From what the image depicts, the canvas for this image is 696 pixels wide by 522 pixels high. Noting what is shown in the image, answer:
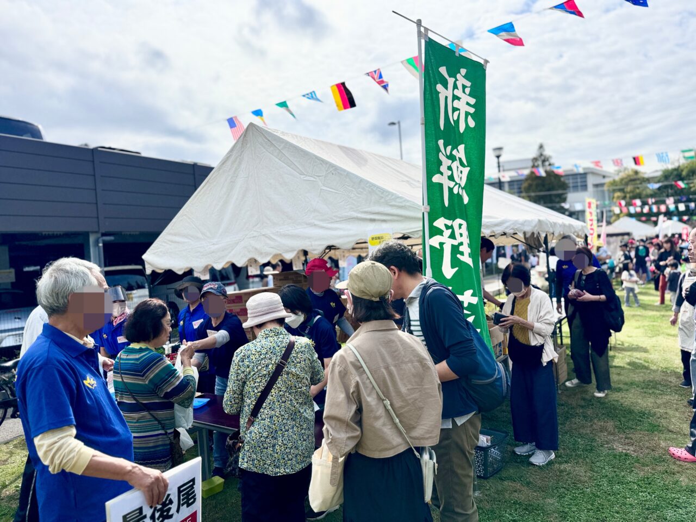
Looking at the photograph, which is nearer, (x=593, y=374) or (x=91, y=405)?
(x=91, y=405)

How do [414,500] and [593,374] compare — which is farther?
[593,374]

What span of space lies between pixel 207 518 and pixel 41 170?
11.6m

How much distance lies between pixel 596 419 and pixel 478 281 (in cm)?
283

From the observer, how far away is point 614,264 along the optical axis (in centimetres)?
1684

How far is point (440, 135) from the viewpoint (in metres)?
3.18

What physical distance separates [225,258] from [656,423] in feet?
16.1

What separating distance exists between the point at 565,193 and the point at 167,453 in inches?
1539

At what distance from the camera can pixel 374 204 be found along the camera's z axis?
410cm

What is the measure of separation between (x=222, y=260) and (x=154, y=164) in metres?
11.1

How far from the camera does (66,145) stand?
11.8 metres

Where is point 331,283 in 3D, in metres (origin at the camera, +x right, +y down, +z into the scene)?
(-0.18, 0.24, 4.74)

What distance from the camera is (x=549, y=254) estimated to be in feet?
25.6

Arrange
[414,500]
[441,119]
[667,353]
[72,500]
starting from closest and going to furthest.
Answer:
[72,500] < [414,500] < [441,119] < [667,353]

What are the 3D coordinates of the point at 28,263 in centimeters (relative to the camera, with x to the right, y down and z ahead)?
(-964, 7, 1294)

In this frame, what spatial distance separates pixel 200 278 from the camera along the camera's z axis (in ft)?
15.3

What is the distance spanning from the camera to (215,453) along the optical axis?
3963 millimetres

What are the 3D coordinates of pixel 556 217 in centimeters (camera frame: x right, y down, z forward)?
(361, -76, 742)

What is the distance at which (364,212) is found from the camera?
4.12m

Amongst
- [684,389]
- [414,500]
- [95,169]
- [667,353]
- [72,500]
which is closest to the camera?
[72,500]

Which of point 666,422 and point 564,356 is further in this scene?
point 564,356

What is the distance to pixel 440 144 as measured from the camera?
3176 mm

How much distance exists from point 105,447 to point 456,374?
5.10 ft
